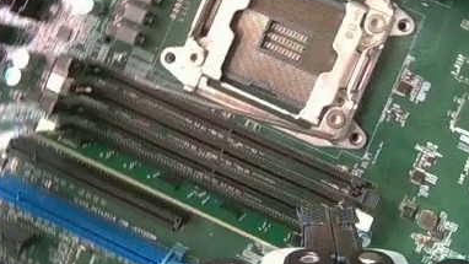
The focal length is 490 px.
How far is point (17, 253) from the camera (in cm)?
23.2
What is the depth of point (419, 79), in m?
0.220
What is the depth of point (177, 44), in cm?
22.9
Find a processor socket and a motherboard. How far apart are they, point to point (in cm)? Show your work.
Processor socket: pixel (285, 42), depth ≈ 22.3 cm
Motherboard: pixel (225, 34), depth ≈ 22.1 cm
Gap across the image ≈ 2.8 cm
Depth gap = 22.3 - 22.1 = 0.2 cm
Distance = √(gap across the image² + depth gap²) = √(2.8² + 0.2²) = 2.8 cm
